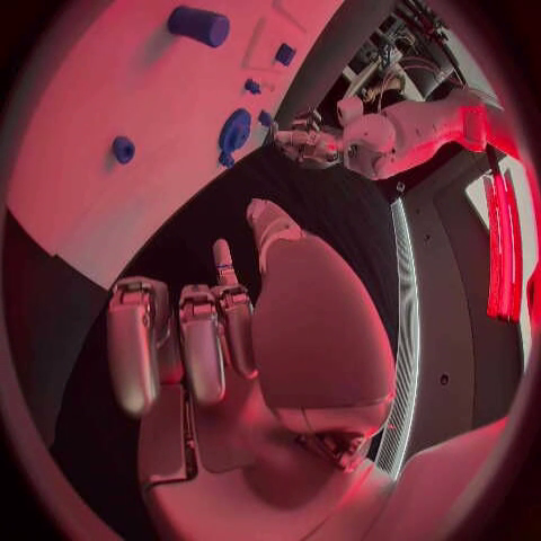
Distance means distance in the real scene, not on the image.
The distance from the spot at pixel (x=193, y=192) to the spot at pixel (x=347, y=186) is 153.8 cm.
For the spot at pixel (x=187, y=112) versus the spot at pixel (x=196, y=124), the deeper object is the spot at pixel (x=196, y=124).
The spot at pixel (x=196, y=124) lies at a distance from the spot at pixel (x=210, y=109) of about 2.1 cm.
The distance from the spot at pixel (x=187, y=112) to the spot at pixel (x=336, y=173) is 155.3 cm.
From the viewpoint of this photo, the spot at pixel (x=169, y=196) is 16.5 cm away.
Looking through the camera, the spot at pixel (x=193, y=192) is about 21.5 cm away.
